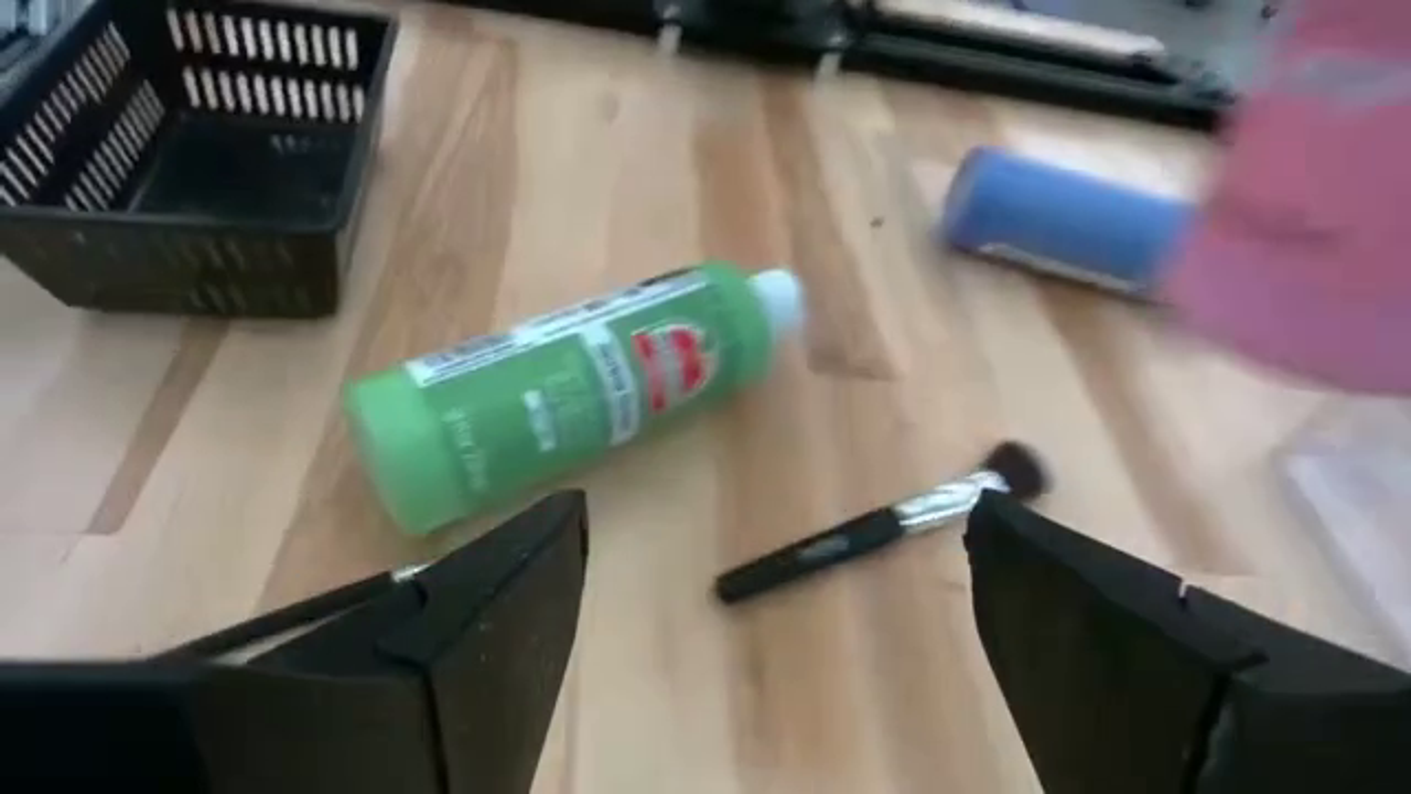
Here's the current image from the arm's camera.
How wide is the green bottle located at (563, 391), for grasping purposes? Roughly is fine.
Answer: 5cm.
